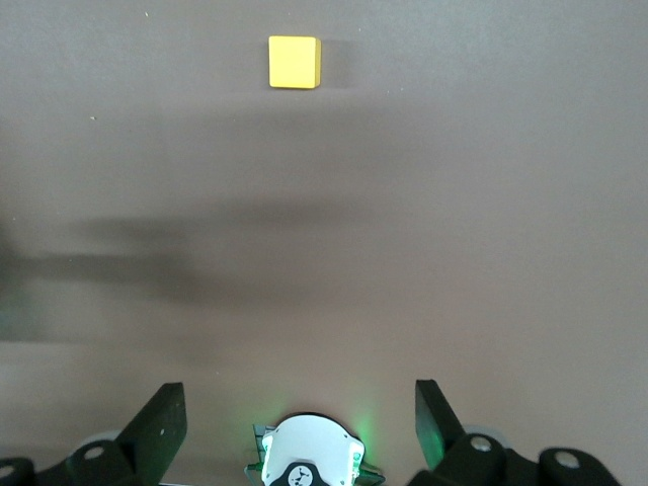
The spot at column 464, row 120 vs the spot at column 158, row 306, which is nearer the lens?
Answer: spot at column 464, row 120
Find the depth of the yellow block at pixel column 294, row 62. (Unit: centimetres)
Answer: 42
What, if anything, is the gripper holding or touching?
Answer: Nothing.
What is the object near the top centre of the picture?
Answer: A yellow block.
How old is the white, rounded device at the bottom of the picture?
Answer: The age of the device cannot be determined from the photo.
